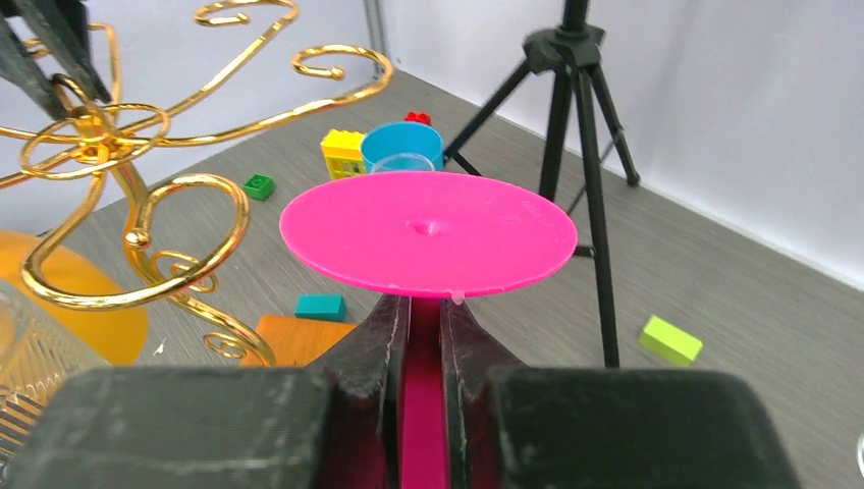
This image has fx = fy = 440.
The physical width of the lime-green block at 664,340 comes out to 1.3 in.
The distance between the camera and the lime-green block at 664,340 comes out to 16.9 in.
